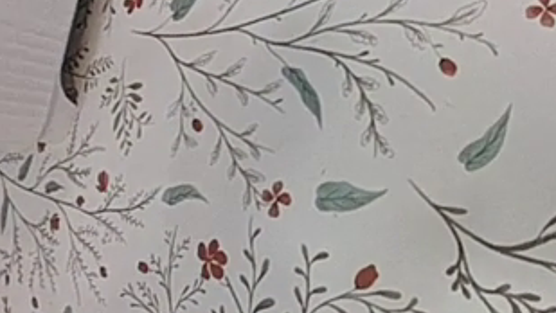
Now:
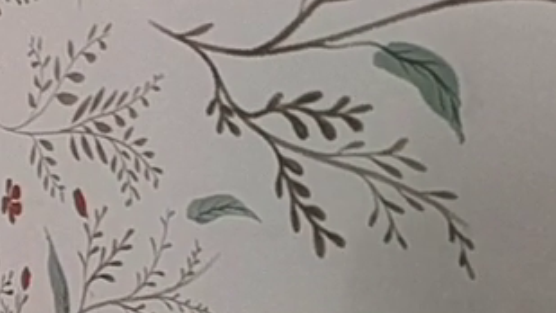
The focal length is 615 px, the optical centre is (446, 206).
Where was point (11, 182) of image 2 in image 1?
out of view
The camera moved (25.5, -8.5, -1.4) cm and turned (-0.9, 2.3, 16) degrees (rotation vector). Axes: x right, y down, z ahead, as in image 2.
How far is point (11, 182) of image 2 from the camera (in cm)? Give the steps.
Match in image 1: out of view, so can't triangulate
Depth ≈ 18.9 cm
